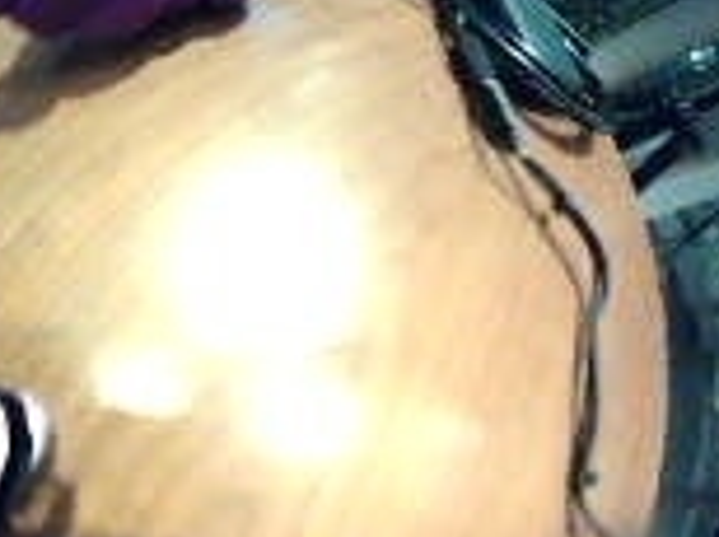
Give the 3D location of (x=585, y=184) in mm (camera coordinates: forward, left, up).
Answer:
(235, -154, 66)

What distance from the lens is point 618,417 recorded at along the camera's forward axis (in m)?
0.18

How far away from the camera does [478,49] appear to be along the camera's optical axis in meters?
0.20

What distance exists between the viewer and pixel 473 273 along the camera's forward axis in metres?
0.16

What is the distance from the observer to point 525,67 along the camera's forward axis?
0.20 metres

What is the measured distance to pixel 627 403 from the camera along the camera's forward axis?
7.55 inches

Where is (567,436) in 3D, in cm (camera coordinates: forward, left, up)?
(15.7, -10.3, -7.7)

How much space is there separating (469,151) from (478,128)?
0.095 ft

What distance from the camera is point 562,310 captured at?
179 millimetres

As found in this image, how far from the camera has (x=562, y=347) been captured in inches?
6.72

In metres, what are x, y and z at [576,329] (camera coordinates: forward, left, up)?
(0.181, -0.115, -0.027)

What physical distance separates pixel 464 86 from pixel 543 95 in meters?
0.05

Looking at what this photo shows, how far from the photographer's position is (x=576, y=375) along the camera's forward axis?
0.562 feet

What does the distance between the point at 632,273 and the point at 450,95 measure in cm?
17.7

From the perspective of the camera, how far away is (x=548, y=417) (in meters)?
0.15
